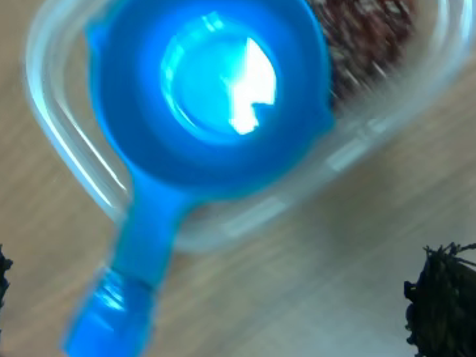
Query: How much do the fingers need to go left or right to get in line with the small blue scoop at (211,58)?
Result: left by 2 millimeters
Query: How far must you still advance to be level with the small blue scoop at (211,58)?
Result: 108 millimeters
